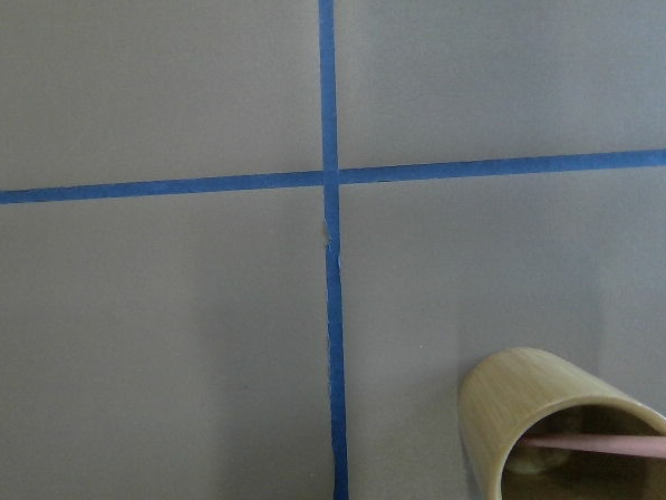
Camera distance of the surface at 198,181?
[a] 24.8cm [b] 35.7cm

b

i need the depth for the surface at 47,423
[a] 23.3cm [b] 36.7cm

b

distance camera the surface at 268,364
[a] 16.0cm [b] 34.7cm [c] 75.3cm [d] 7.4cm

b

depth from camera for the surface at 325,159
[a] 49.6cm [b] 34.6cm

b

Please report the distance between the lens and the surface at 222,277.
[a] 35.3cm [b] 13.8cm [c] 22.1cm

a

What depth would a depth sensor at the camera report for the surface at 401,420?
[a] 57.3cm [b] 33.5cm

b

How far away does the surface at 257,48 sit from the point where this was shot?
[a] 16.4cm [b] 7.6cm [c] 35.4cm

c

